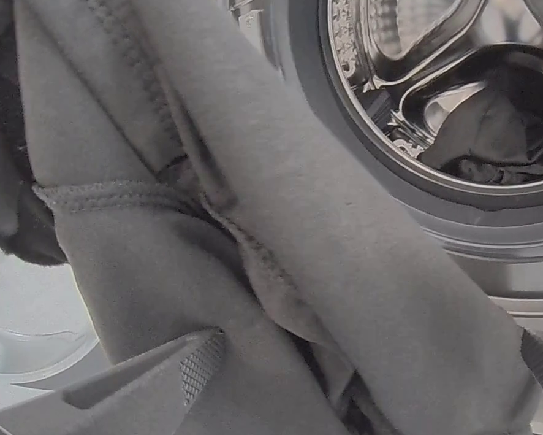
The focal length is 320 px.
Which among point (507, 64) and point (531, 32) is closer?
point (531, 32)

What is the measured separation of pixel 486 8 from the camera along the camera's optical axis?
0.979ft

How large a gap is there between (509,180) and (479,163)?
52 mm

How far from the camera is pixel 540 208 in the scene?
19.6 centimetres

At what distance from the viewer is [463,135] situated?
312 millimetres

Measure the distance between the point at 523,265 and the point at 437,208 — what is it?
0.091 metres

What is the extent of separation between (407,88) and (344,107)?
0.251 meters

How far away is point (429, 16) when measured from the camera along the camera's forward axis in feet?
1.249

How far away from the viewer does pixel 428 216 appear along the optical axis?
25.2 centimetres

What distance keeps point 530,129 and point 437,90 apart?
0.201 m

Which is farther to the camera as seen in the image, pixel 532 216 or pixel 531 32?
pixel 531 32

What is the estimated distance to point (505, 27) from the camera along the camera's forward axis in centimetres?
29.6

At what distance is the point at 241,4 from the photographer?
26.4cm

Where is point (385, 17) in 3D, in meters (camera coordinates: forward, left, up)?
(0.446, -0.176, 0.337)

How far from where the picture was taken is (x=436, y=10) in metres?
0.368

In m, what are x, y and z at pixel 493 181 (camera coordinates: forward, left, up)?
(0.265, -0.218, 0.031)

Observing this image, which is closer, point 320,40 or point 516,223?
point 516,223
